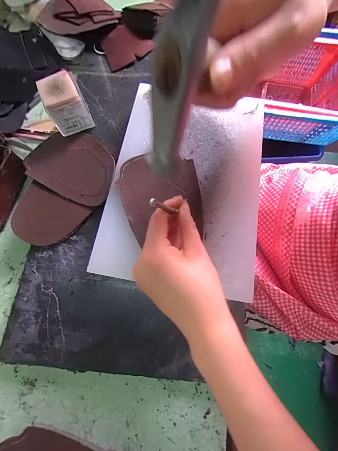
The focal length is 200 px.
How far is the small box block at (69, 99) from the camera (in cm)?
30.1
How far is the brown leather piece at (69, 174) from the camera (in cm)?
29.6
